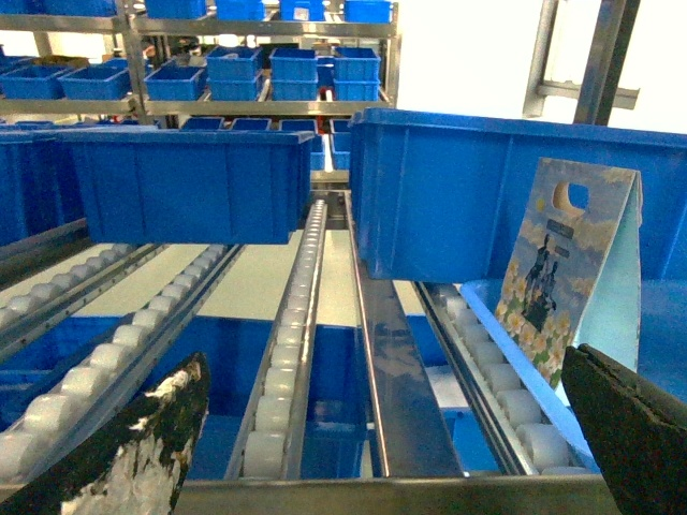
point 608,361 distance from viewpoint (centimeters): 8.9
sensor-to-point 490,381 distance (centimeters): 33.6
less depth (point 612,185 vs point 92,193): point 612,185
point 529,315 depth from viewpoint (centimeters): 34.2
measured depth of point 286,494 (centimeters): 20.5
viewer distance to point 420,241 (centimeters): 43.9
